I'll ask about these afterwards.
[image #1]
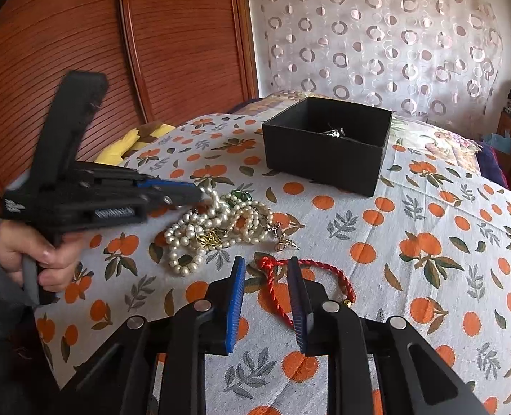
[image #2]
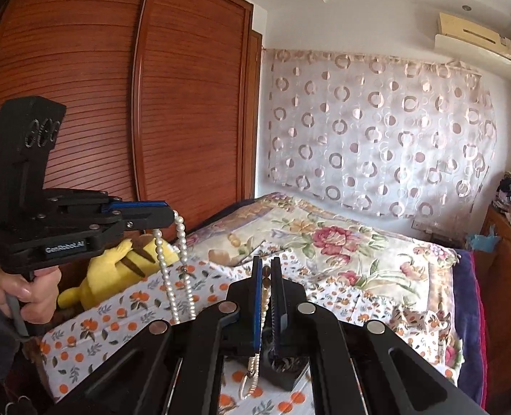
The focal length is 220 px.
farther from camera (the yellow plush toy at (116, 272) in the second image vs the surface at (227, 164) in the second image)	The surface at (227, 164) in the second image
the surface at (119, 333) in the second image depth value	31.1 cm
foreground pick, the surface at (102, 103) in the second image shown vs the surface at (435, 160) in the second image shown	The surface at (102, 103) in the second image shown
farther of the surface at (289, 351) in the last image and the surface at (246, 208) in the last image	The surface at (246, 208) in the last image
